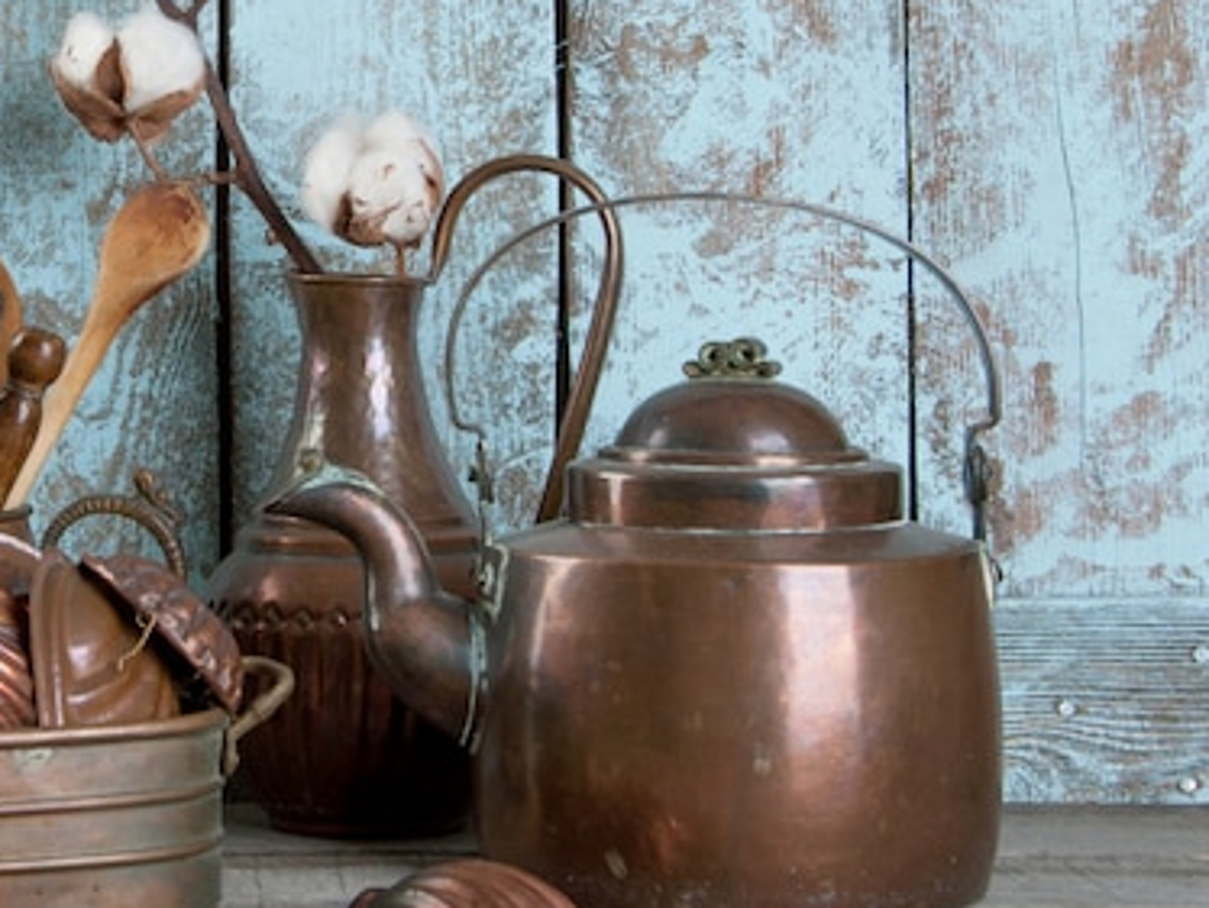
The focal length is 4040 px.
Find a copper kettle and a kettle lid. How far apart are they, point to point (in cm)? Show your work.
Copper kettle: at (712, 660), depth ≈ 157.7 cm
Kettle lid: at (735, 457), depth ≈ 162.0 cm
Offset in the image plane ≈ 7.9 cm
Depth offset = 162.0 − 157.7 = 4.3 cm
Distance = √(offset in the image plane² + depth offset²) = √(7.9² + 4.3²) = 9.0 cm
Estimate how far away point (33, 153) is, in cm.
192.9
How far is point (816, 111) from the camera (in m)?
1.924
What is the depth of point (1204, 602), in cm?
190.9
